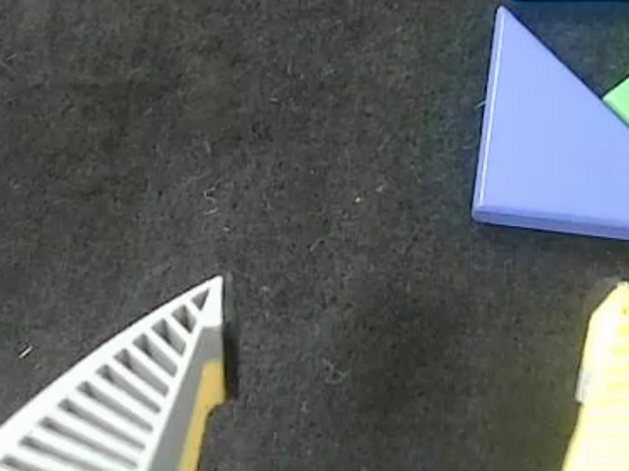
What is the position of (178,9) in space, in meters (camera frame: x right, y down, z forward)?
(-0.034, -0.056, 0.185)

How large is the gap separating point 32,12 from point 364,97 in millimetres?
90

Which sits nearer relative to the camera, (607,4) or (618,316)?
(618,316)

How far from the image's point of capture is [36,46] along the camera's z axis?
0.618 ft

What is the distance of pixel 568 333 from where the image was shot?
151 millimetres

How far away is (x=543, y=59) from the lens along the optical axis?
0.509ft

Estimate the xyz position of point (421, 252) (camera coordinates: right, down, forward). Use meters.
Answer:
(0.022, 0.003, 0.160)

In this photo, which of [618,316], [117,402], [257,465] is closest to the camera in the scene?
[117,402]

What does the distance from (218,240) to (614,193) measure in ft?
0.26

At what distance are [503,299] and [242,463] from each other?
6.0 cm

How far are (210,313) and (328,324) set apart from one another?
49 mm

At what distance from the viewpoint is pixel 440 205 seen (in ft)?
0.53

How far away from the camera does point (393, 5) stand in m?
0.18

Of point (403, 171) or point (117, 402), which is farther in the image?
point (403, 171)

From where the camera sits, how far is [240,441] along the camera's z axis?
0.510 ft

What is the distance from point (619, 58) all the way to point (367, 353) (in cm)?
8.1

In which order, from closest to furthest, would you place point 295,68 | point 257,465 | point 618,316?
point 618,316 → point 257,465 → point 295,68

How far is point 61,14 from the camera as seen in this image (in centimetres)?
19.0

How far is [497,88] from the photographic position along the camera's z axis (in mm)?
156

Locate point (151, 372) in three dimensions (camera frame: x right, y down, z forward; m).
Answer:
(-0.021, 0.018, 0.102)

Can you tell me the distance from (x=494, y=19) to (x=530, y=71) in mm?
22

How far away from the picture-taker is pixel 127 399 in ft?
0.31

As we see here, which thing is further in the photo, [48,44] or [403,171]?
[48,44]
